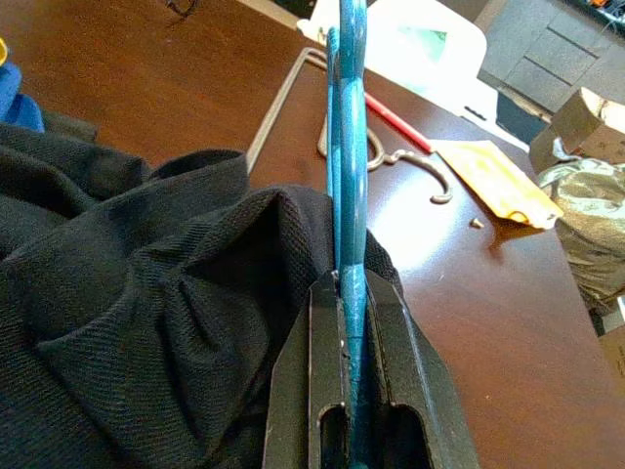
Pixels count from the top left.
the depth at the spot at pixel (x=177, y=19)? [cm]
40.7 cm
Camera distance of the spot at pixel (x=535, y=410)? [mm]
267 mm
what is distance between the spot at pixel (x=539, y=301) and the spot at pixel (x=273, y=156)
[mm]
267 mm
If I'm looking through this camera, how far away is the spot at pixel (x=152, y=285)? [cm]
12.0 cm
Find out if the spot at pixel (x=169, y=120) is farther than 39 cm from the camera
No
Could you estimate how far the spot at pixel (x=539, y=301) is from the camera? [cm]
35.1 cm
